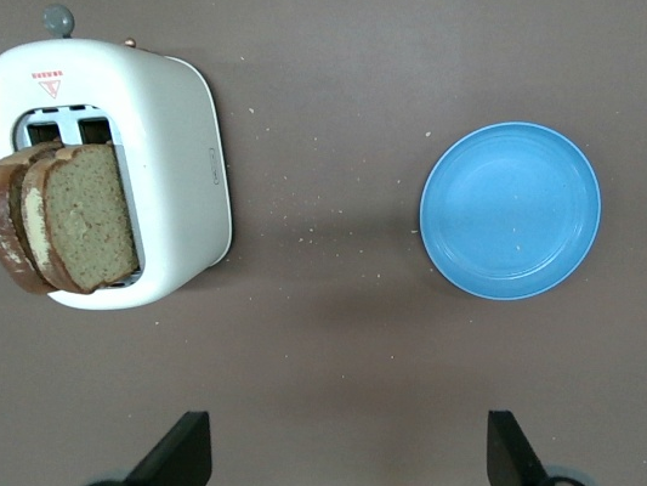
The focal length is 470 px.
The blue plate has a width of 20 centimetres.
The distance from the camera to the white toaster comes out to 41 centimetres.
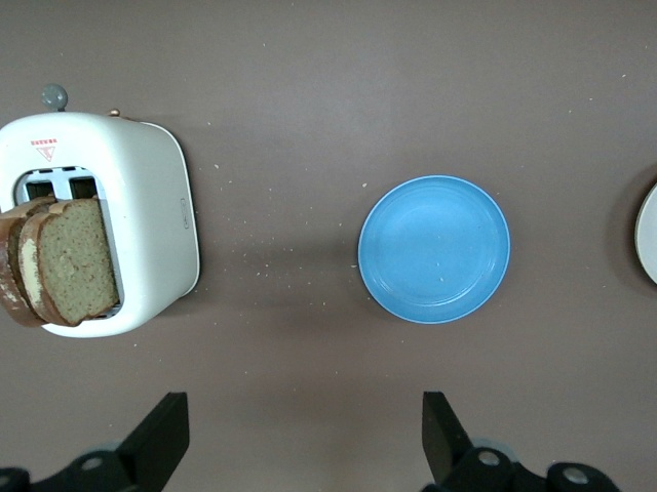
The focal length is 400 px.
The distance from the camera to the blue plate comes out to 54 centimetres.
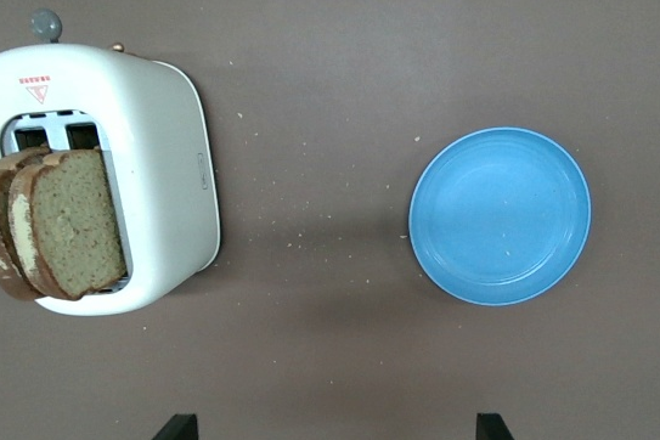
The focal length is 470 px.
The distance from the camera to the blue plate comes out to 53 centimetres.
